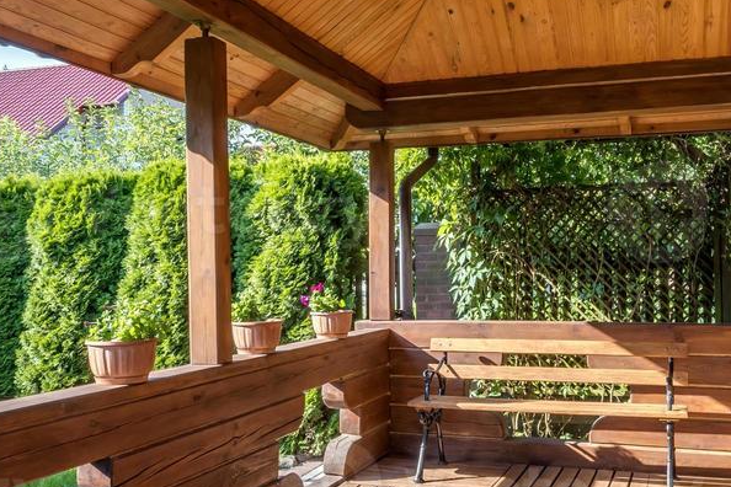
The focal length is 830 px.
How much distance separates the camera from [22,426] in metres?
2.45

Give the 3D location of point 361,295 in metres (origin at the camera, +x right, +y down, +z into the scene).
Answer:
(-0.01, 0.38, 6.02)

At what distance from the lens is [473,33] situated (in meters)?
4.60

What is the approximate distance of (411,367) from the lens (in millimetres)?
5214

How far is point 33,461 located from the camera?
2.48 metres

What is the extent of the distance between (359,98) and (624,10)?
1537 millimetres

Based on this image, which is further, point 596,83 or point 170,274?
point 170,274

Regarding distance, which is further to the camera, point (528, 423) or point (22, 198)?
point (22, 198)

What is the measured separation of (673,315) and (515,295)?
1079mm

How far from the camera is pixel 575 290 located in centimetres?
558

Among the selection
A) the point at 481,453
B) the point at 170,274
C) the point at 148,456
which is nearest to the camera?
the point at 148,456

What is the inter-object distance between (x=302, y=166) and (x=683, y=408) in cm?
308

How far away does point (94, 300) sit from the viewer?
6.70 meters

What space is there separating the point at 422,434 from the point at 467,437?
1.01ft

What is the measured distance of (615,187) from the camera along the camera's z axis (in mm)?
5491

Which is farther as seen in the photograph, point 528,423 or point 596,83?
point 528,423

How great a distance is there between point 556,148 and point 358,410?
2.45 m

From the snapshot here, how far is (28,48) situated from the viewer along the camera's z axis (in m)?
3.25

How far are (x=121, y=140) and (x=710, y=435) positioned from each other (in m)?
10.8

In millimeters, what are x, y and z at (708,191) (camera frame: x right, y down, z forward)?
(2277, -343, 5322)

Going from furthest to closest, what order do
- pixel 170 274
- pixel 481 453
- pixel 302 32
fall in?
pixel 170 274
pixel 481 453
pixel 302 32

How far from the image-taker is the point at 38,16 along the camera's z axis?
10.4 feet

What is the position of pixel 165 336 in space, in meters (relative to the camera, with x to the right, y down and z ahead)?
(-1.48, 0.70, 6.29)
